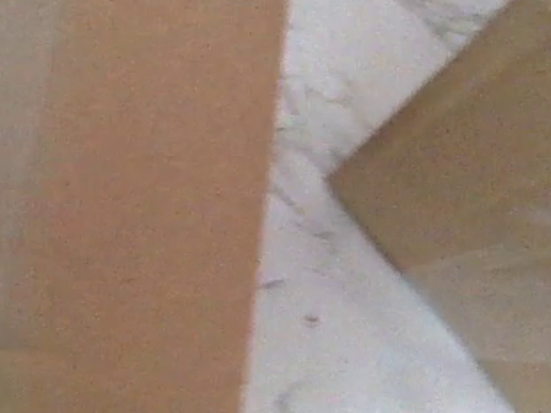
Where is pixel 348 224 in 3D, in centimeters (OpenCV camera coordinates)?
(2.9, 0.8, 29.7)

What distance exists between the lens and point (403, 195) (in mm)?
244

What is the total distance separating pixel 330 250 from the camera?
0.29 metres

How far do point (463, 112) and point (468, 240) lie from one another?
0.185 feet

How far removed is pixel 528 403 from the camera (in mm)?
277

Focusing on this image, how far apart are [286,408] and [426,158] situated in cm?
12.1

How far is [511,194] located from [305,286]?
0.376 feet

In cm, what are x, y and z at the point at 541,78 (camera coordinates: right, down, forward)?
(5.4, -2.6, 15.4)

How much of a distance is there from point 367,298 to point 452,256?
0.185ft

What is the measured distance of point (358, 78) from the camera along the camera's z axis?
31.0 centimetres

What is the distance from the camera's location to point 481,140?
0.18 m

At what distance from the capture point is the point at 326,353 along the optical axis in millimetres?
285

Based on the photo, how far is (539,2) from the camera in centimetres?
14.1

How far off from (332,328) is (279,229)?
0.05 m

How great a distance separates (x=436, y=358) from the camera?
0.29 metres

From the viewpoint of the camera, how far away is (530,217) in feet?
0.63

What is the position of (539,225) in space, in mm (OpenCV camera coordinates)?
(67, 5, 190)
